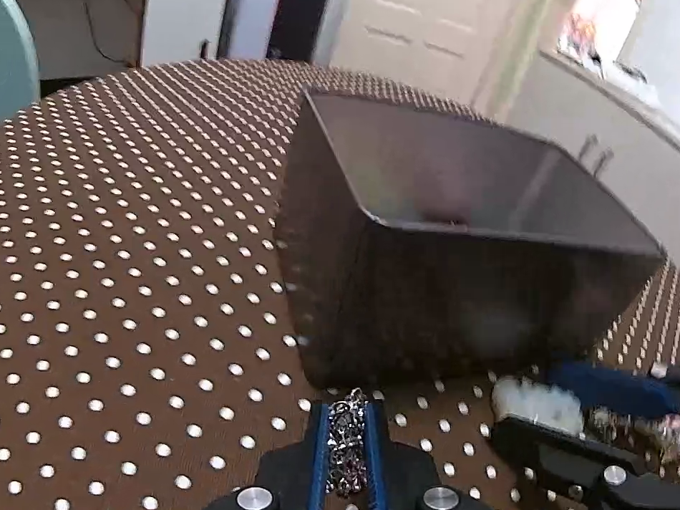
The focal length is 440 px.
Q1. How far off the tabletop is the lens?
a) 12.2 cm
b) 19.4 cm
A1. a

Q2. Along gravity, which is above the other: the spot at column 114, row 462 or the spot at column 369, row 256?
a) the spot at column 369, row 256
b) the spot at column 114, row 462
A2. a

